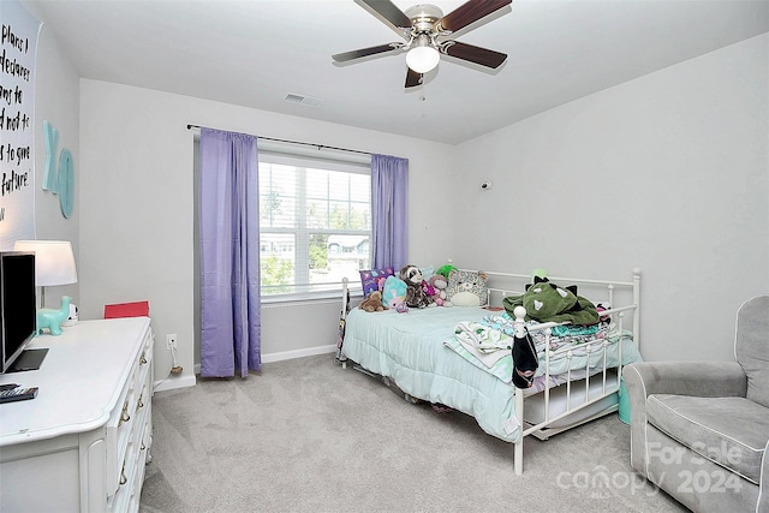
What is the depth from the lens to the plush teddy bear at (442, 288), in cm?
372.7
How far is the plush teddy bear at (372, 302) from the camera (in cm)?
335.4
